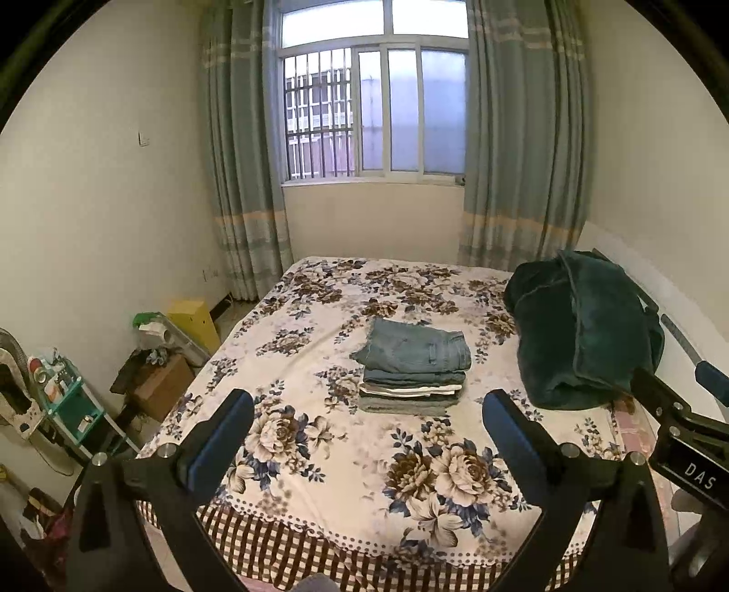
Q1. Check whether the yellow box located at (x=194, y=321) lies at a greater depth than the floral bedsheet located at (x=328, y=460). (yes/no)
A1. Yes.

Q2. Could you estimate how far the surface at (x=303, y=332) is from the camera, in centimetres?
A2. 123.2 cm.

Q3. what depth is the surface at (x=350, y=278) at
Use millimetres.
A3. 1637 mm.

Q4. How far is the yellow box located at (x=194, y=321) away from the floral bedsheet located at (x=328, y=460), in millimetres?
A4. 1462 mm.

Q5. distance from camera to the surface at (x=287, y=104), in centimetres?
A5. 179.7 cm.

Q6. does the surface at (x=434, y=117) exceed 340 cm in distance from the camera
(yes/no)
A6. No.

